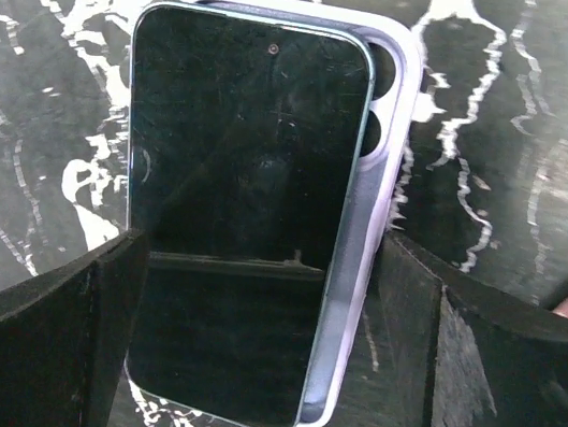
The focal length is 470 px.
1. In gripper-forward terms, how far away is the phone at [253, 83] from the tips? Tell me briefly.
Around 16mm forward.
